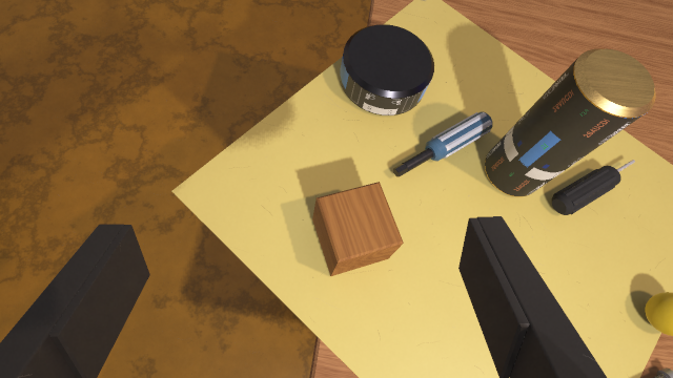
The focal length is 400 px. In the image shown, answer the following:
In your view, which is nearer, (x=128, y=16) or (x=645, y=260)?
(x=645, y=260)

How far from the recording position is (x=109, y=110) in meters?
1.198

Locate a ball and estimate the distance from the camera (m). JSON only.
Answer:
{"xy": [660, 312], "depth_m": 0.309}

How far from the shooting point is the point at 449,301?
1.042 feet

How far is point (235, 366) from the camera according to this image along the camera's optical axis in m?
0.963

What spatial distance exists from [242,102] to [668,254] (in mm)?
1127

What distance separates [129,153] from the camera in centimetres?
115.0

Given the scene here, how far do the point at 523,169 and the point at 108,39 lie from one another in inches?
54.92

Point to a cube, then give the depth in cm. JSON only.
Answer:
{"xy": [355, 228], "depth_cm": 28.1}

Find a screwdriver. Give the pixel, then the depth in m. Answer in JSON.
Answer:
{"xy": [449, 141], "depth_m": 0.354}

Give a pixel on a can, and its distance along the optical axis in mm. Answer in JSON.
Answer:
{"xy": [571, 120], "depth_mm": 263}

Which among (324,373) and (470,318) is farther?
(470,318)

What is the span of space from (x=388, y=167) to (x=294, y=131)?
9.0 cm

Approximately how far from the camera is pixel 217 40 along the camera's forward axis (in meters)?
1.348

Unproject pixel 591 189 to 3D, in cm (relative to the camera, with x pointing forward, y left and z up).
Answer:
(35.0, -22.0, 0.0)

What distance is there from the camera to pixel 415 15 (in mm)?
439

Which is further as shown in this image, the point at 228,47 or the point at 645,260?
the point at 228,47

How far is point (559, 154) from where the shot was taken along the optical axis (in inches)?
11.42

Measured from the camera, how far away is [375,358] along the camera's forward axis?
29.5 centimetres

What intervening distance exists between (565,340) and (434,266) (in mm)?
253

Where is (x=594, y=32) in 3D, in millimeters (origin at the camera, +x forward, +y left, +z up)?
(462, -295, 179)
